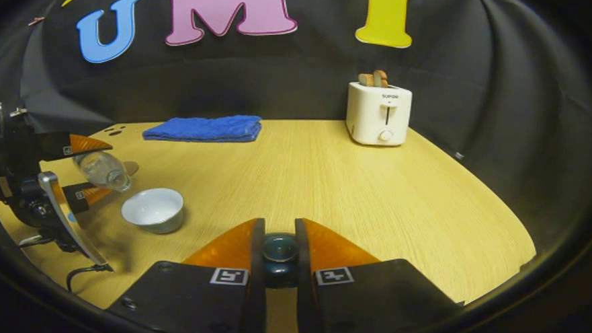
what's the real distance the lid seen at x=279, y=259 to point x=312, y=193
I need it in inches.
Roughly 8.7in in a straight line.
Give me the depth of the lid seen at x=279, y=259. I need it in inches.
The depth is 4.2in.
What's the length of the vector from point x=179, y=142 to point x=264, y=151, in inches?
Somewhere around 9.5in.
